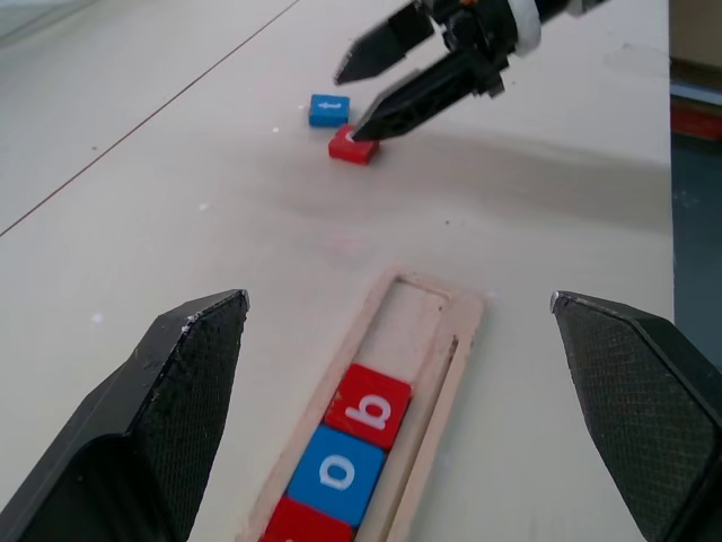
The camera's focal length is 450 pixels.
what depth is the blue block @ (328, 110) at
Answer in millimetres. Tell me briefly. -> The distance between the lens and the blue block @ (328, 110) is 337 mm.
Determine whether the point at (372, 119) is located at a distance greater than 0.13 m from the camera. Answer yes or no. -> yes
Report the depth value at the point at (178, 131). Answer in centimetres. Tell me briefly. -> Seen from the camera, the point at (178, 131) lies at a depth of 33.4 cm.
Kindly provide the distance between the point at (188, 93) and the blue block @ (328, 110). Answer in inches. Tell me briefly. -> A string stretched from the point at (188, 93) to the blue block @ (328, 110) would measure 4.9 in.
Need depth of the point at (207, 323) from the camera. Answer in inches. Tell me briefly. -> The point at (207, 323) appears at a camera distance of 3.1 in.
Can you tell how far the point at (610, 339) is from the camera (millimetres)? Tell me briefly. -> The depth of the point at (610, 339) is 81 mm.
